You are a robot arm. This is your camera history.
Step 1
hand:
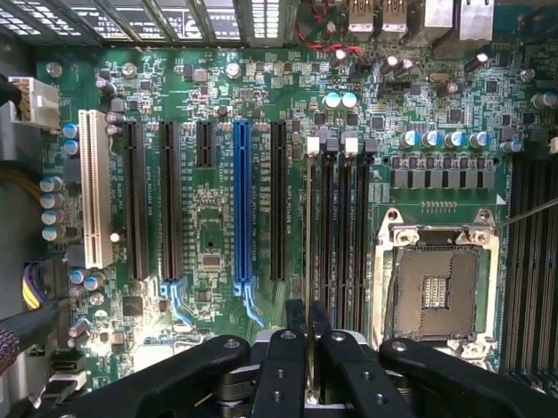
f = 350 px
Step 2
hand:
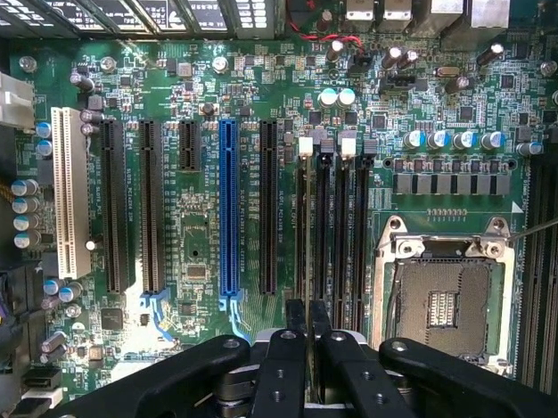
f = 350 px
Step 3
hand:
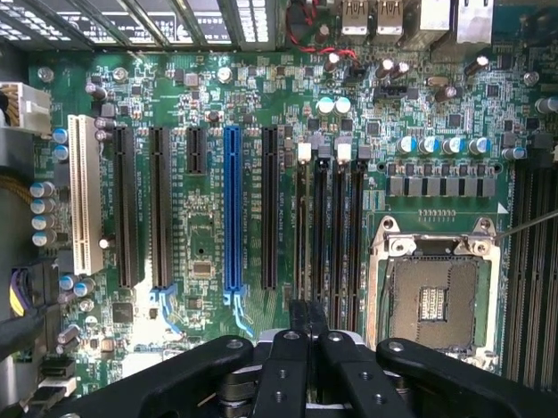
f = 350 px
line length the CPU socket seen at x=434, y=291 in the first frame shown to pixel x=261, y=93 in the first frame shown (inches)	6.1
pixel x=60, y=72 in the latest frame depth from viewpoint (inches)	7.5
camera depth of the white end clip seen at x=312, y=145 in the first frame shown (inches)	7.2
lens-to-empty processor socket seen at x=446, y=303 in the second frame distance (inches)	7.5
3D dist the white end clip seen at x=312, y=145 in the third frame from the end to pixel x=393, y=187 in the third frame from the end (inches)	2.2
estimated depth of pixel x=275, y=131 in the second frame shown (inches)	6.8
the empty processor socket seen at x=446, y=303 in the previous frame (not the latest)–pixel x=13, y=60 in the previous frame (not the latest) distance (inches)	10.2
